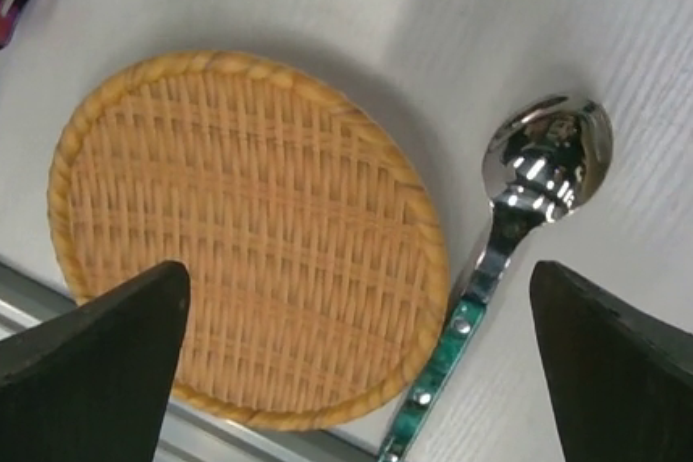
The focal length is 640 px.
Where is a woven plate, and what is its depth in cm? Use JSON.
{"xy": [223, 163], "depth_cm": 26.3}
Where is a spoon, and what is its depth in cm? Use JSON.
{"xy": [546, 155], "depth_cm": 21.8}
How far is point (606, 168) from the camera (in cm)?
21.9
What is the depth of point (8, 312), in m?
0.344
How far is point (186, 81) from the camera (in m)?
0.246
